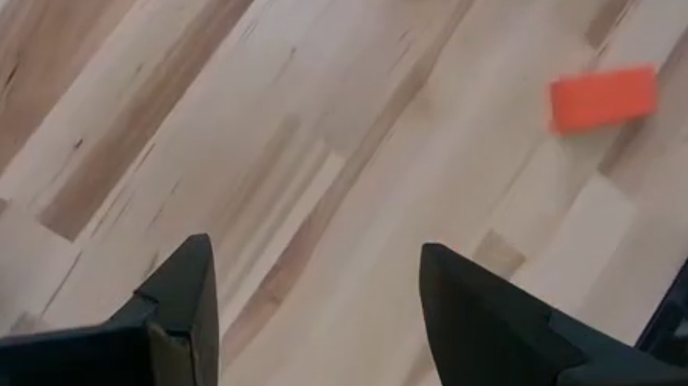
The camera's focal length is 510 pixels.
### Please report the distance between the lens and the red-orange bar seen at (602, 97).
About 28.9 centimeters

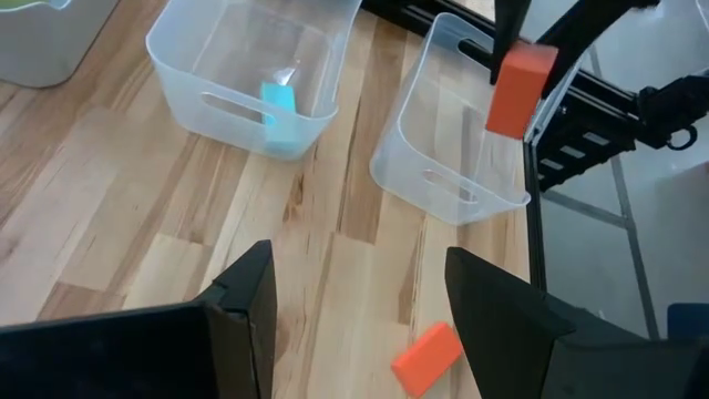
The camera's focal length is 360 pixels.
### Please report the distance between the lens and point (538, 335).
About 6.2 centimeters

